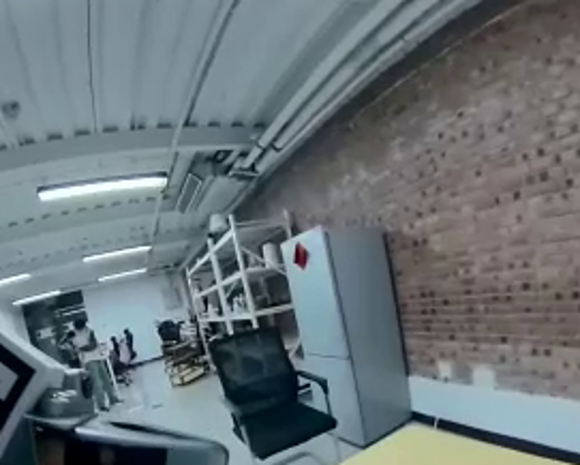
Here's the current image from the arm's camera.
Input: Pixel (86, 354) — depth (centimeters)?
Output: I'd say 396.7 cm.
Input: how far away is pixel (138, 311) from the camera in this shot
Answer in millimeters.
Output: It's 5129 mm away.
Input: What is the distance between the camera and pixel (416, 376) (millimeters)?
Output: About 1963 mm.
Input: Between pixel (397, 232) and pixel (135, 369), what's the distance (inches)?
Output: My estimate is 189.7 in.
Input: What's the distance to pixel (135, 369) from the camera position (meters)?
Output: Looks like 4.813 m.
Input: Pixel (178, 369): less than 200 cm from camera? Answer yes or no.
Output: No
